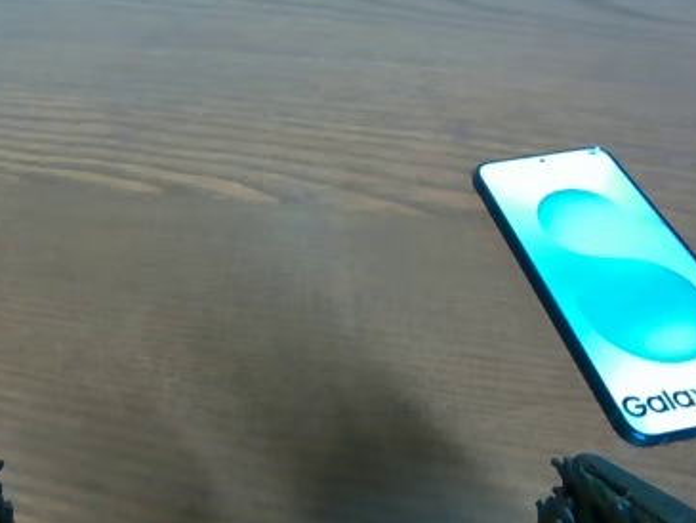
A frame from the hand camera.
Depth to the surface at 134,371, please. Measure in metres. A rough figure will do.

0.24 metres

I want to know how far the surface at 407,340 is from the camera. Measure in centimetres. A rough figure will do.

26 centimetres

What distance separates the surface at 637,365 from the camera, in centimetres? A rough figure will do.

26 centimetres

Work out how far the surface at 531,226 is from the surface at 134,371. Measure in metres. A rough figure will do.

0.19 metres

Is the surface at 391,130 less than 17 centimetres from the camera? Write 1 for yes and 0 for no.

0

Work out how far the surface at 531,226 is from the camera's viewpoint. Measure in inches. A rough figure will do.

12 inches

